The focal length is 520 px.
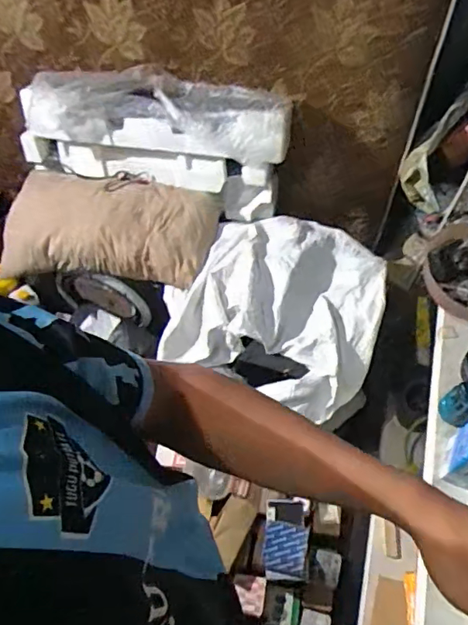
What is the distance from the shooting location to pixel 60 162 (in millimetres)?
1521

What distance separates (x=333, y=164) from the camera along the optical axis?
146.0 cm

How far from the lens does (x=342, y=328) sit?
1.209m

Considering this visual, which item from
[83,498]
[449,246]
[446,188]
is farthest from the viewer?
[446,188]

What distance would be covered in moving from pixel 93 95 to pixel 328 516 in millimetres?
1271

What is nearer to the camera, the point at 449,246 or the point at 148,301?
the point at 449,246

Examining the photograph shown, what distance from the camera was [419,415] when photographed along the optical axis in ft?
4.603

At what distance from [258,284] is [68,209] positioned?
22.95 inches

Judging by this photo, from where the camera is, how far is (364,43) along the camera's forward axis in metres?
1.245

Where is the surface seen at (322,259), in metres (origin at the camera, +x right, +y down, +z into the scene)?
(0.218, -0.130, 1.275)

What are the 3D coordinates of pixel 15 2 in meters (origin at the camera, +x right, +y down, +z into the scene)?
(-0.525, -0.742, 1.265)

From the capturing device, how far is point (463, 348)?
111.7 cm

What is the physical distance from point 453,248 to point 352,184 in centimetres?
50.3

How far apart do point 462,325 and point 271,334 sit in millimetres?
419

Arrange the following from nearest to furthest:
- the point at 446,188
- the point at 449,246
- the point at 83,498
the point at 83,498 < the point at 449,246 < the point at 446,188

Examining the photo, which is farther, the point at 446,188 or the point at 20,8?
the point at 446,188

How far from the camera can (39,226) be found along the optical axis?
1.399 meters

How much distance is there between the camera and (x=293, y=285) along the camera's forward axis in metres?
1.266

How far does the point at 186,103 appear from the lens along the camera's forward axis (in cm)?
130.9

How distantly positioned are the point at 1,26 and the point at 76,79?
21.4 cm

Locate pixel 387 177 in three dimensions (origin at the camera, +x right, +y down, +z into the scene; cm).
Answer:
(45.1, -39.6, 152.5)

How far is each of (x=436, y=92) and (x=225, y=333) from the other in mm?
825

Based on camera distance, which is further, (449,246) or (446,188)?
(446,188)
